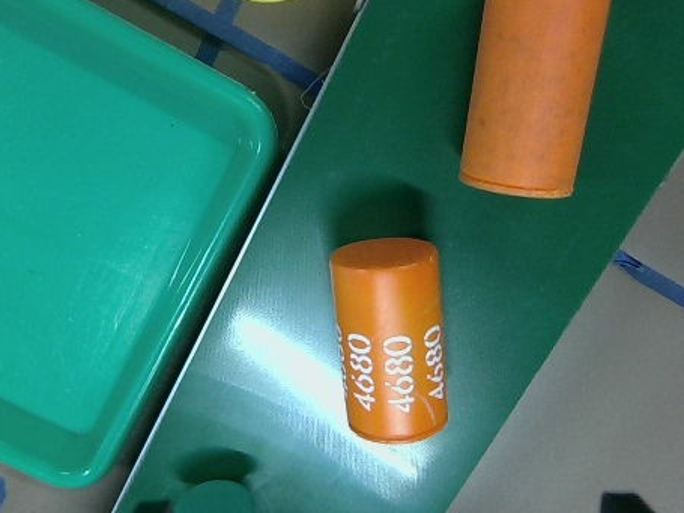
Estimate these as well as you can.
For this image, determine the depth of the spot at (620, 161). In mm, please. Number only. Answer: 304
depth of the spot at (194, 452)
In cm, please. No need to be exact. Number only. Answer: 34
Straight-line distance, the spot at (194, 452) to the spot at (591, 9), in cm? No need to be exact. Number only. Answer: 26
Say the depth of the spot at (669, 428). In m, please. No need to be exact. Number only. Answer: 0.42
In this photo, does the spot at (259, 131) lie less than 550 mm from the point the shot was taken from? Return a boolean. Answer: True
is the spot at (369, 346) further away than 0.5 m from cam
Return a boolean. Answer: False
